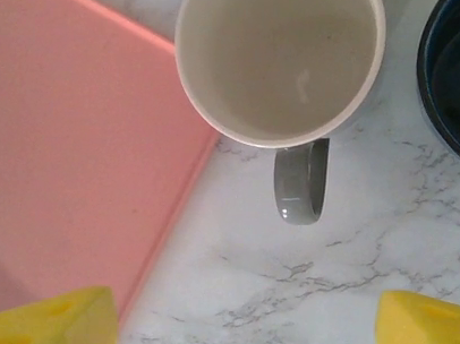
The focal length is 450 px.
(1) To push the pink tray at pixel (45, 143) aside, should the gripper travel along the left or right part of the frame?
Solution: left
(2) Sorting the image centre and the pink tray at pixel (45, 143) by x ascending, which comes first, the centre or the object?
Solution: the object
